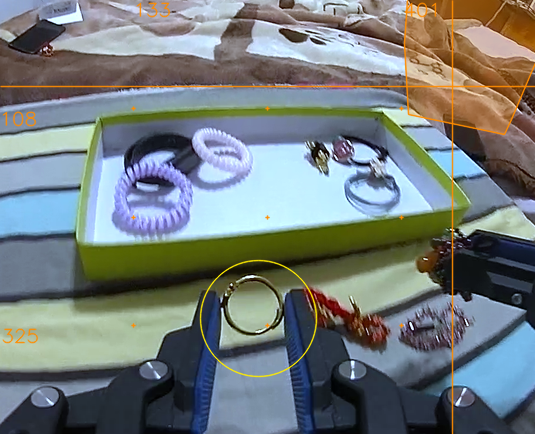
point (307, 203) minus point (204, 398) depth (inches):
8
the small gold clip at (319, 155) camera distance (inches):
12
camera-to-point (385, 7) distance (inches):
46
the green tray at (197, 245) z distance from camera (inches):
8
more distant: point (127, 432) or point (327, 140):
point (327, 140)
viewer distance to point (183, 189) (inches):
9
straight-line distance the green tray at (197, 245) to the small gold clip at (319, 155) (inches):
6
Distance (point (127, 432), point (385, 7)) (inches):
58
